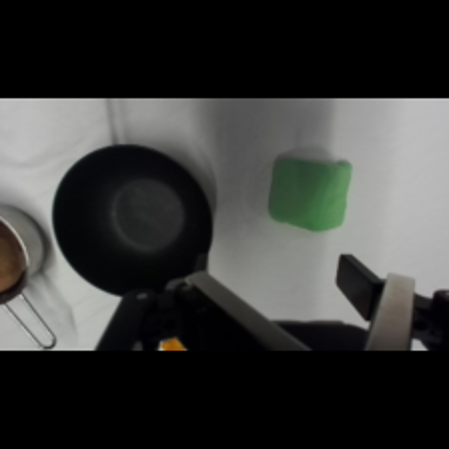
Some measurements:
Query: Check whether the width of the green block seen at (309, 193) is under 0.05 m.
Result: Nope
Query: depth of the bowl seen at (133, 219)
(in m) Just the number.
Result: 0.321
